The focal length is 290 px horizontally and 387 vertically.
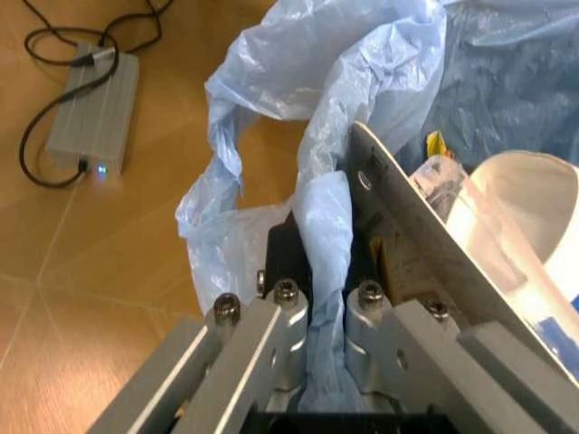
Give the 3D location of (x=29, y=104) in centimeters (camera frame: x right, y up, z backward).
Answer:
(-57.6, 19.2, -65.0)

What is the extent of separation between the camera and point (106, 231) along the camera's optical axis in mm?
611

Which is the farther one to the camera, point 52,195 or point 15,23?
point 15,23

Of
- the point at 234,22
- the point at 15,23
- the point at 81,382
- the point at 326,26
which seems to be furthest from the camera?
the point at 234,22

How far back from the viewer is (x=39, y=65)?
691 mm

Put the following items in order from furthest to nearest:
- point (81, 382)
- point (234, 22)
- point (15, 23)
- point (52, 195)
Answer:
point (234, 22) > point (15, 23) > point (52, 195) > point (81, 382)

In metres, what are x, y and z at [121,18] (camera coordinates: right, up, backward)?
(-0.471, 0.428, -0.828)

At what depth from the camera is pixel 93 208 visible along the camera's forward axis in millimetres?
619

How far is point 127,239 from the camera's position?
0.62 metres

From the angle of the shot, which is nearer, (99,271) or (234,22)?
(99,271)

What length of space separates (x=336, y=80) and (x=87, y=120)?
71.3 centimetres

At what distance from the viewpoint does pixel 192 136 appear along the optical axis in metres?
0.76

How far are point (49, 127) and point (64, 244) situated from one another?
0.719ft

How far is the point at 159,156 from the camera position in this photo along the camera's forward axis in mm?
713

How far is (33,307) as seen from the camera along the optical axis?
0.52 m

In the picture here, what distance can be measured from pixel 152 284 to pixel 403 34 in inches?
23.84

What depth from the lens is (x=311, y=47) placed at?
123 millimetres

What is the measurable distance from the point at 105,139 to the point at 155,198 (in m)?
0.14

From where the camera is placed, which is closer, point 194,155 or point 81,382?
point 81,382

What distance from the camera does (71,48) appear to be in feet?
2.42

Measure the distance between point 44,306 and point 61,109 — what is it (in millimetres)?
317

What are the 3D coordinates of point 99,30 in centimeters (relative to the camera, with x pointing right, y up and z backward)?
(-50.7, 38.3, -78.7)

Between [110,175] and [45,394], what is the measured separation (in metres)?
0.34
